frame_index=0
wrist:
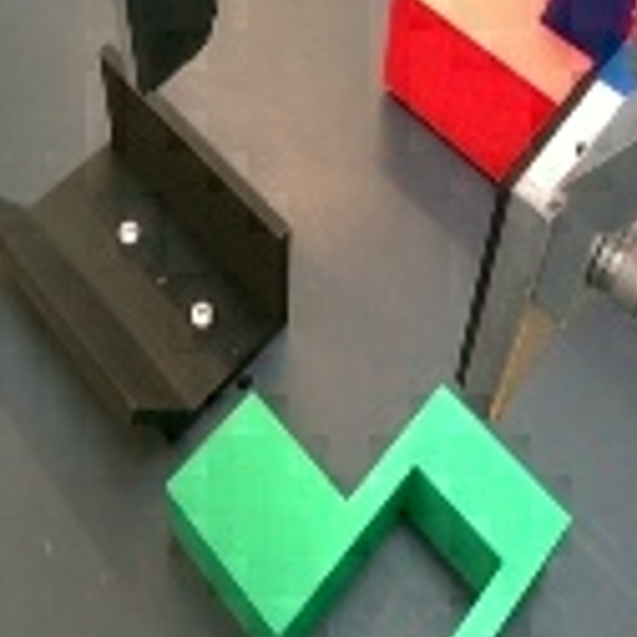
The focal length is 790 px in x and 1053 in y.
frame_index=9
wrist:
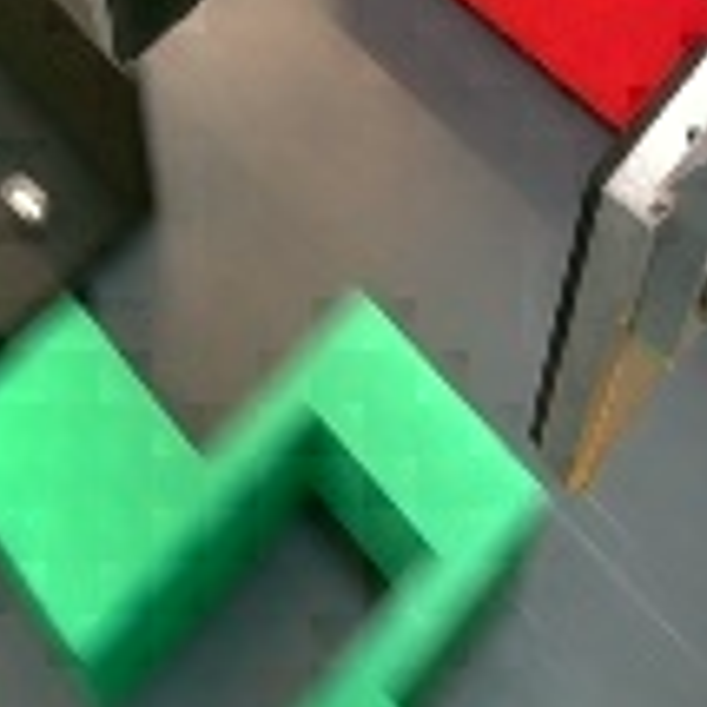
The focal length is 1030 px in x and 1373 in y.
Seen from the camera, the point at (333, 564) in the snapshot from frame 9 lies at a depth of two hundred sixty-seven millimetres.
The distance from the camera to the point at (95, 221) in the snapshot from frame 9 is three hundred four millimetres.
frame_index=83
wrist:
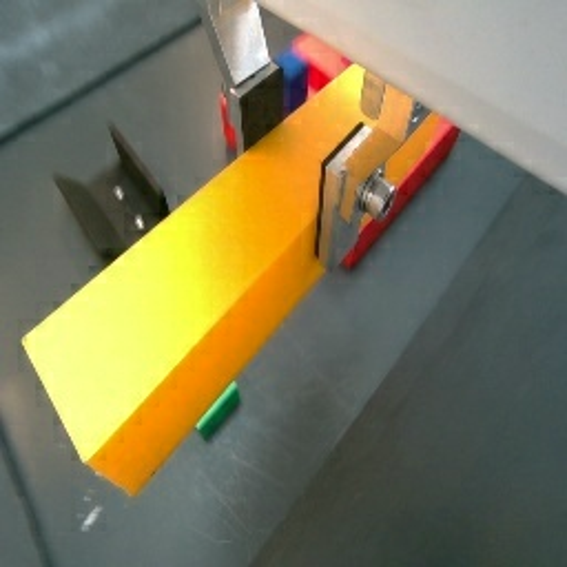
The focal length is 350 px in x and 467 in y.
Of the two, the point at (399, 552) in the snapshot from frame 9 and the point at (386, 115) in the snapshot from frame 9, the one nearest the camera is the point at (399, 552) in the snapshot from frame 9.
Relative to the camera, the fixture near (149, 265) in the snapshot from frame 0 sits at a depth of three hundred sixty-one millimetres.
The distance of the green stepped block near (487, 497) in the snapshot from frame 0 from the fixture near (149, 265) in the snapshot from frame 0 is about one hundred seventy millimetres.
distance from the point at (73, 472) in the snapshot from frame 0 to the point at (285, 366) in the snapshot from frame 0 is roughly ninety-six millimetres
